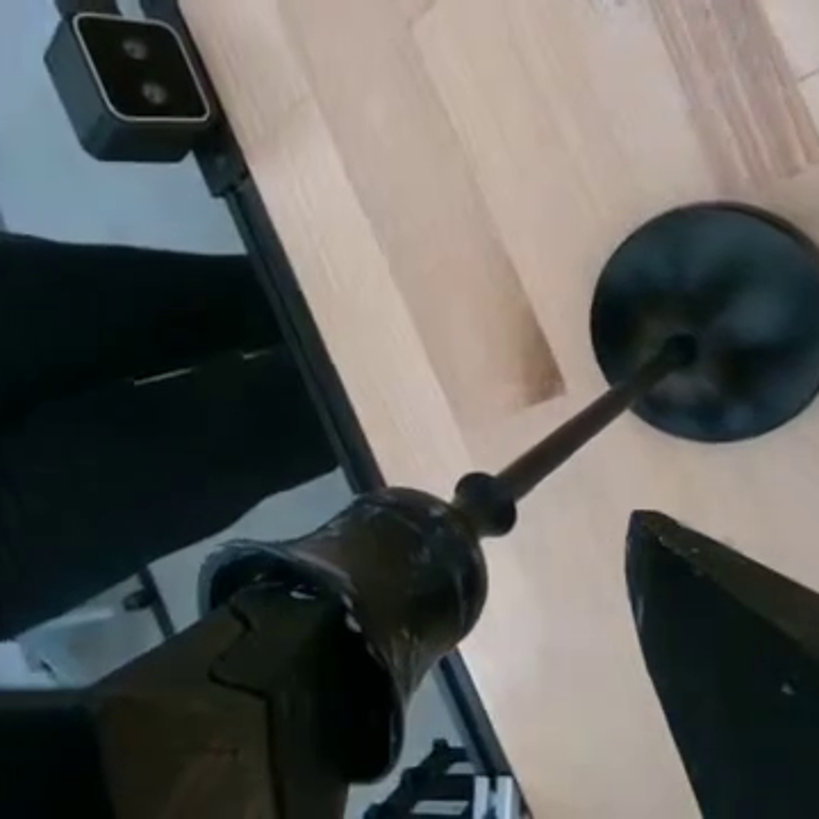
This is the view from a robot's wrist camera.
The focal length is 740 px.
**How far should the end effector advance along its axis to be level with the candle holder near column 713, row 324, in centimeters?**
10.2 cm

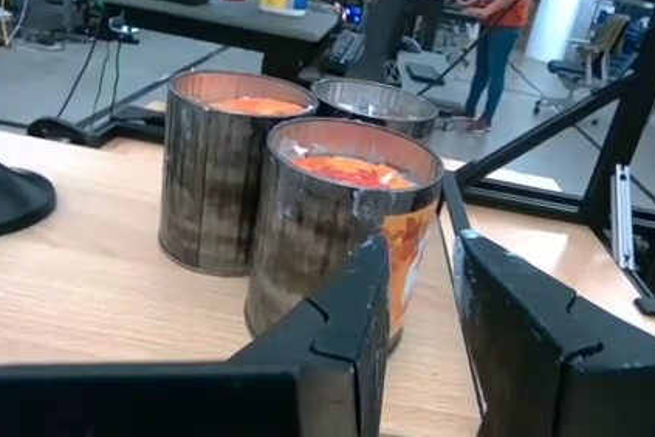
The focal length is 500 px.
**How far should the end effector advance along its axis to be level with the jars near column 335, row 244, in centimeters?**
6.6 cm

